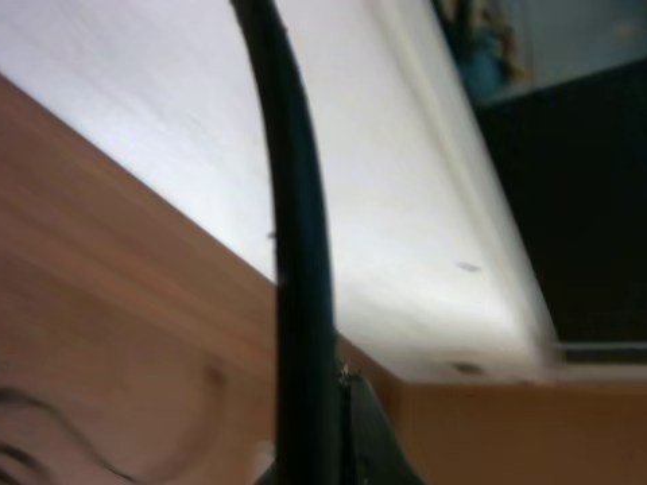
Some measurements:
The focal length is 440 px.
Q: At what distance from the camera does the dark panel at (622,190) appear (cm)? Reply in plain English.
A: It's roughly 88.9 centimetres from the lens.
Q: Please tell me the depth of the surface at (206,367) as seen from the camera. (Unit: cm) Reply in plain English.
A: 61.4 centimetres.
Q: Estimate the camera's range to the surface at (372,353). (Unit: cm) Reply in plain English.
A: About 99.5 centimetres from the camera.
